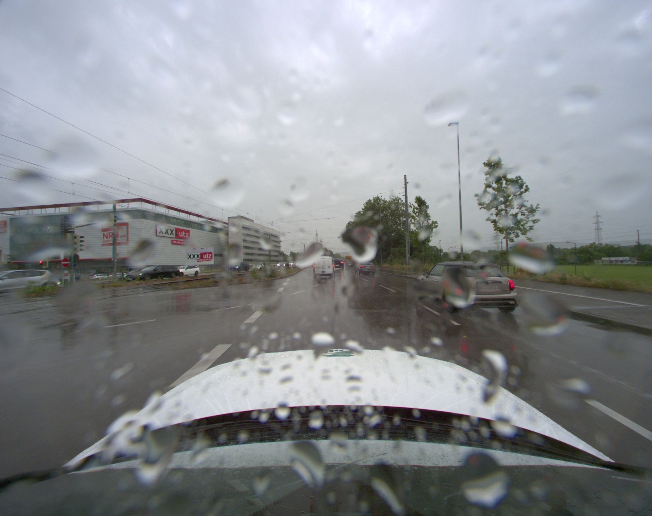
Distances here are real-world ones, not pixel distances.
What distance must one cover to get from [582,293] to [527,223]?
993 centimetres

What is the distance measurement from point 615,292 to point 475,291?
20.7 feet

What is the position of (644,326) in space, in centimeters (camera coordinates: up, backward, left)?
(-135, -479, -617)

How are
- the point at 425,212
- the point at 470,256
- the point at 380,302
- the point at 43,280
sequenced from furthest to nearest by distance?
the point at 425,212
the point at 470,256
the point at 43,280
the point at 380,302

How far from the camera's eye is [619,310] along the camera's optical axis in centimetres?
602

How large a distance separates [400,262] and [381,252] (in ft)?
33.0

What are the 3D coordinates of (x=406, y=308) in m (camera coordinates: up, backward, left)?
(-1.56, -7.45, -2.33)

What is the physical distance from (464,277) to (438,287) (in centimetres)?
142

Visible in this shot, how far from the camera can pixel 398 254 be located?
38078 mm

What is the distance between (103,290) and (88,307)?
5.56m

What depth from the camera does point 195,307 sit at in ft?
49.0

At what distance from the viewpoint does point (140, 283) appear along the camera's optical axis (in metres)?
19.8

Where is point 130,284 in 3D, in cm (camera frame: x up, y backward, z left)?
(-217, -1943, 1592)

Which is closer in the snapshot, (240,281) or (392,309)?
(392,309)

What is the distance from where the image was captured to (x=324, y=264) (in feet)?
61.2

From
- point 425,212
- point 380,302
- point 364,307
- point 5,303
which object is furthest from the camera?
point 425,212

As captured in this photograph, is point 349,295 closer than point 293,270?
Yes

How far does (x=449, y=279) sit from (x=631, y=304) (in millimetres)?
4808

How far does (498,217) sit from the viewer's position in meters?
16.5

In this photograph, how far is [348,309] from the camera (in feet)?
24.5

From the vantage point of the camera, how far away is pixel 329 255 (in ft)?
61.5

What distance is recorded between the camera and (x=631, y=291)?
8.26 metres

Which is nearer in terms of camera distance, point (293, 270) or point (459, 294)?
point (459, 294)
